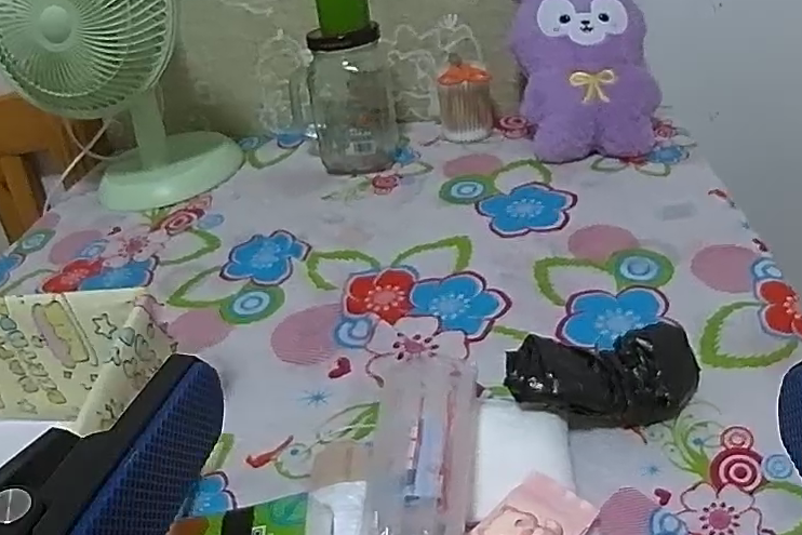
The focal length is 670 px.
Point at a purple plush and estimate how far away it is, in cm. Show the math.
Position in the image: (593, 96)
Opposite edges: (525, 71), (643, 52)
Apparent span = √((643 - 525)² + (71 - 52)²) = 120 px
Actual span ≈ 11.9 cm
Distance from the camera = focal length · actual span / apparent span = 670 · 11.9 / 120 = 66.4 cm
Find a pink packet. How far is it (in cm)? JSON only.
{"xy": [539, 520], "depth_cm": 26.0}
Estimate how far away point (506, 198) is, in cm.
58.2
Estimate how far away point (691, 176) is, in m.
0.596
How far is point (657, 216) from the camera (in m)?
0.532
